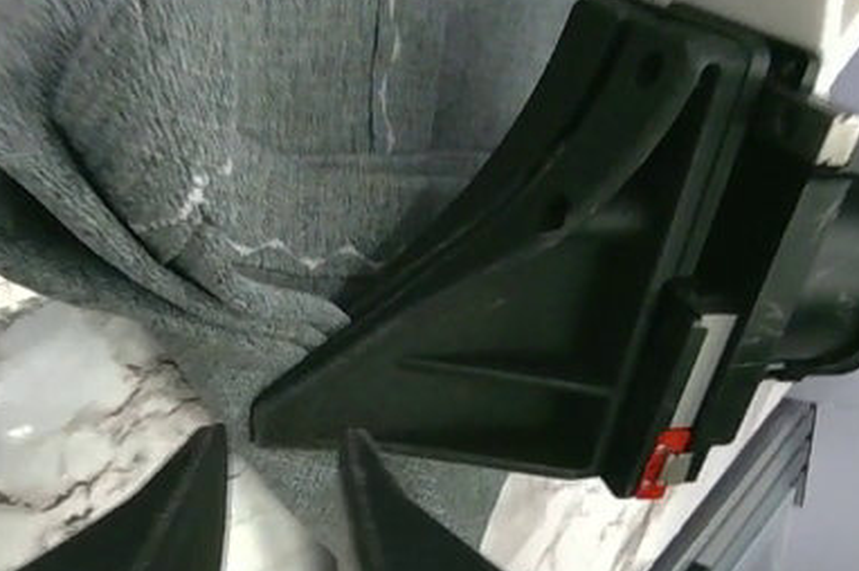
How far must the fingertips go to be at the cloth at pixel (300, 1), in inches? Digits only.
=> 4.3
